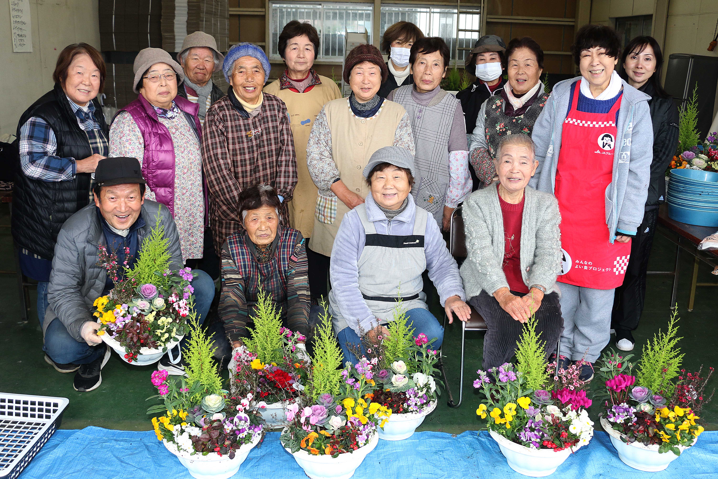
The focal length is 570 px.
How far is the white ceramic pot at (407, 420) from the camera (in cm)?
235.2
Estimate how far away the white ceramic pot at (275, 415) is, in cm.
235.5
